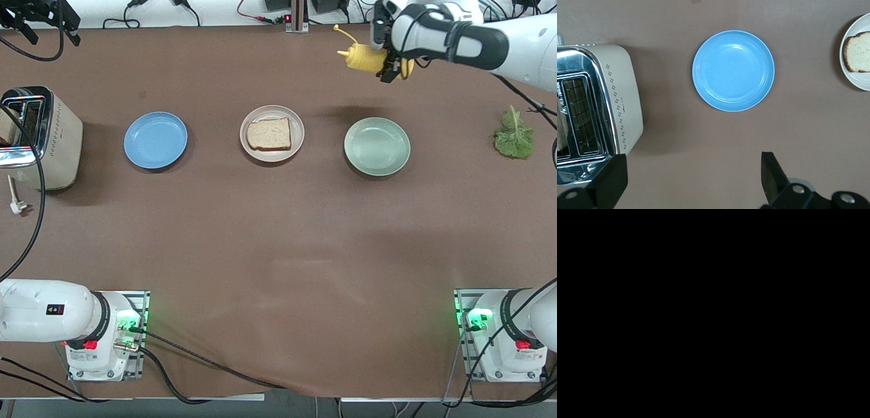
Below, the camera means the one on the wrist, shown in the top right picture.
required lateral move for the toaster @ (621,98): Left
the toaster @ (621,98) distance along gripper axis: 280 mm
